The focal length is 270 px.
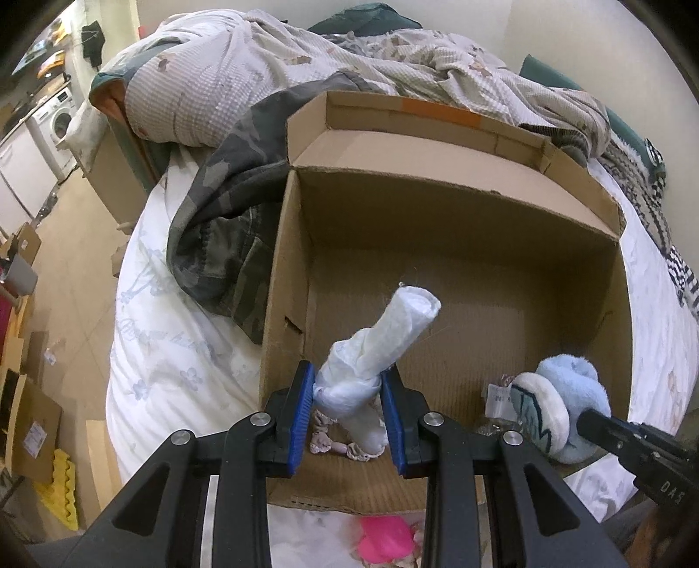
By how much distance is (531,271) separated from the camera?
0.238 metres

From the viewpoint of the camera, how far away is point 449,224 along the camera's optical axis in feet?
0.593

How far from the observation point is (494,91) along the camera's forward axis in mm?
291

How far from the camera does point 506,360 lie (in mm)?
216

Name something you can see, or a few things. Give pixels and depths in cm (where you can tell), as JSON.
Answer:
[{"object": "white rolled cloth", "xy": [380, 341], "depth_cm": 9.5}, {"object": "tagged packet", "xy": [498, 393], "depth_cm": 19.9}, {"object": "rumpled quilt", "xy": [245, 74]}, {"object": "open cardboard box", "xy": [459, 209], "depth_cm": 16.1}, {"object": "camouflage garment", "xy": [218, 236], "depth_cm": 21.8}]

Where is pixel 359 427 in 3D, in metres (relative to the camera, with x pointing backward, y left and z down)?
(-0.112, -0.006, 0.059)

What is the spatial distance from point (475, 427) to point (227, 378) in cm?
21.6

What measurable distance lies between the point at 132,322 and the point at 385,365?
0.275 m

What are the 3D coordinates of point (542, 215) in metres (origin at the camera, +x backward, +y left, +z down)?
(-0.145, -0.136, -0.057)

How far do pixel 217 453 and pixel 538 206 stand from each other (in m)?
0.212

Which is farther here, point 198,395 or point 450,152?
point 450,152

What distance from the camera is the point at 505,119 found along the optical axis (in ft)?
0.944

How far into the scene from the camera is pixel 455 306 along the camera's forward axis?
0.228m

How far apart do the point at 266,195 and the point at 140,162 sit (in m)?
0.313

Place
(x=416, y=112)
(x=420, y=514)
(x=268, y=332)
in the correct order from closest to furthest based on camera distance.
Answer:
1. (x=268, y=332)
2. (x=420, y=514)
3. (x=416, y=112)

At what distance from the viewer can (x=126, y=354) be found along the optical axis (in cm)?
20.7

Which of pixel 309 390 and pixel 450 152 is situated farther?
pixel 450 152

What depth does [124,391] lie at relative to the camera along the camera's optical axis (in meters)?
0.188
